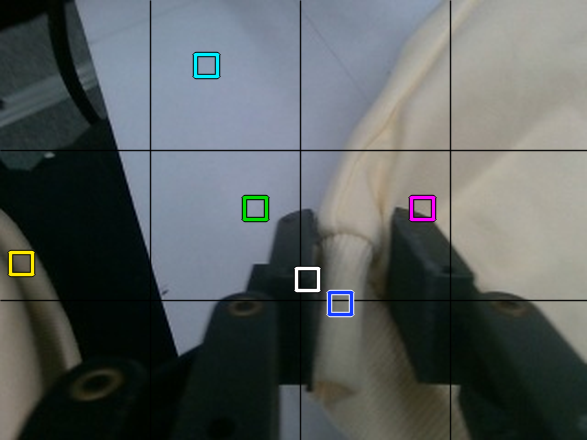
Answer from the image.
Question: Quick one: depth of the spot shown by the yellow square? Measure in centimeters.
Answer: That's 22.5 cm.

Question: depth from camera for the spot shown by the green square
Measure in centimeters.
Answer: That's 16.3 cm.

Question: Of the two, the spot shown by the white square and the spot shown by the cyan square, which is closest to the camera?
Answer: The closer one is the spot shown by the white square.

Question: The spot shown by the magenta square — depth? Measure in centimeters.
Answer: About 10.7 cm from the camera.

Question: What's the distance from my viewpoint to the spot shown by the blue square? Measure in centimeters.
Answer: Looks like 8.2 cm.

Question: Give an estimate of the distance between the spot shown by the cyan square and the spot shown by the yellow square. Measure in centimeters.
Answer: Somewhere around 14.8 cm.

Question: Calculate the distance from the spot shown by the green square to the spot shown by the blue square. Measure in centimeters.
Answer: Around 8.7 cm, point to point.

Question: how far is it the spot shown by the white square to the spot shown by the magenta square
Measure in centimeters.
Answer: Roughly 4.8 cm in a straight line.

